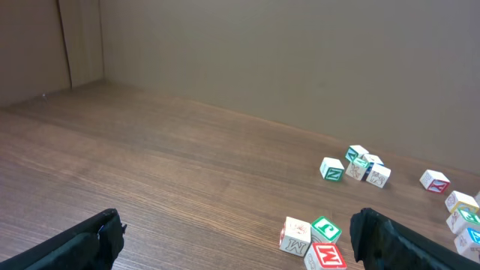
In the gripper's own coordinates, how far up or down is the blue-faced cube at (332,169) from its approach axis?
6.7 in down
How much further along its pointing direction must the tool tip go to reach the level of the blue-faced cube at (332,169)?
11.4 in
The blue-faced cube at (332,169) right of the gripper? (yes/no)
yes
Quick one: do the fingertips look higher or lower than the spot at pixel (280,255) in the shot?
higher
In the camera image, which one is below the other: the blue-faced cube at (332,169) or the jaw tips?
the jaw tips
